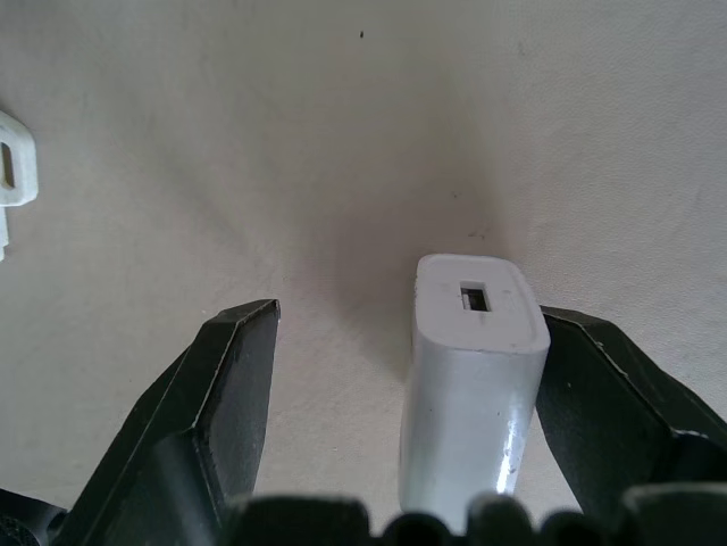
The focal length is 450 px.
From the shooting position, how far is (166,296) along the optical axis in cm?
12.5

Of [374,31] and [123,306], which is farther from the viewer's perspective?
[123,306]

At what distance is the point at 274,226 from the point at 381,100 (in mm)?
39

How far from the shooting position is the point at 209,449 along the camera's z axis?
6.1 cm

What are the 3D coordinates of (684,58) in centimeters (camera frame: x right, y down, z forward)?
(6.4, -4.2, 8.8)

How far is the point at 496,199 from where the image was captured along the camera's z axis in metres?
0.101

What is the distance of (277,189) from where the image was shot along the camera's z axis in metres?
0.108

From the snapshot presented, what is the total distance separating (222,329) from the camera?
76 millimetres

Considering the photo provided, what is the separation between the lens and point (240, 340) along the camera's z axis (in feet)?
0.247

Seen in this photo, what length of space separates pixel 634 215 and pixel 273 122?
0.083 m

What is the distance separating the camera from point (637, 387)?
66 millimetres

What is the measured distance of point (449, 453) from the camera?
0.277 feet

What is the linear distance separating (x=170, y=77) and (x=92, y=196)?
39 millimetres

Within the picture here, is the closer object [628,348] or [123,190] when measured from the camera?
[628,348]

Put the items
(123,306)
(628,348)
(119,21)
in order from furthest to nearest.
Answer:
1. (123,306)
2. (119,21)
3. (628,348)

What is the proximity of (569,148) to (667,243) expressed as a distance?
32 millimetres

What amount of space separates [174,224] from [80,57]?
43mm

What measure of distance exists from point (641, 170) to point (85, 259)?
14.0cm

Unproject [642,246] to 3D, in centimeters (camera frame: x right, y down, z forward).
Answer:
(6.4, -0.6, 10.1)

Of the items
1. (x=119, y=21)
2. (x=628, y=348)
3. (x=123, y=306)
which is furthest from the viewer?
(x=123, y=306)

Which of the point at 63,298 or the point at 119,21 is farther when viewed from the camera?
the point at 63,298

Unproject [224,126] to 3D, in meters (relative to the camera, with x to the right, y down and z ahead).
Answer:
(-0.031, -0.034, 0.104)

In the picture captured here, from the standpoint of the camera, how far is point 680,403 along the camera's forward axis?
2.49 inches
